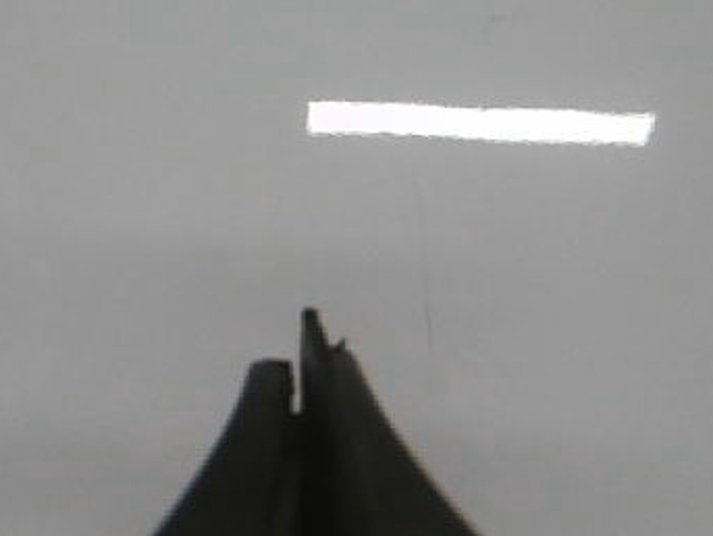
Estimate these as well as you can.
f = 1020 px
Operator: depth from camera for the spot at pixel x=693, y=289
Use cm. Digits only.
Robot: 31.6
Operator: Tell me the distance from the camera to the spot at pixel x=252, y=505. Use cm. Digits only.
Robot: 8.4
Operator: Taking depth into account, what's the distance between the spot at pixel x=371, y=173 and the spot at pixel x=312, y=416, in cm? Digits only.
Robot: 21.9
Operator: Which is nearer to the camera, would you say: the spot at pixel x=312, y=416 or the spot at pixel x=464, y=34?
Robot: spot at pixel x=312, y=416
Operator: Guess how far the spot at pixel x=441, y=140 is from the lens. Use cm. Digits only.
Robot: 31.4
Operator: Estimate the true distance between the spot at pixel x=693, y=289 and the spot at pixel x=252, y=505. Use cm. Digits only.
Robot: 25.6
Operator: At what distance from the camera does the spot at pixel x=549, y=212 appear, in cm? Digits only.
Robot: 31.5
